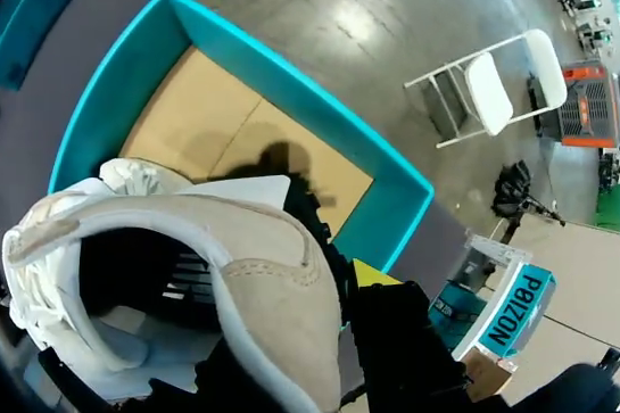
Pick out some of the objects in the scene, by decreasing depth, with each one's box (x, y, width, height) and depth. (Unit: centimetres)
black tripod: [491, 160, 74, 66], 160.4 cm
small cardboard box: [121, 48, 251, 188], 29.0 cm

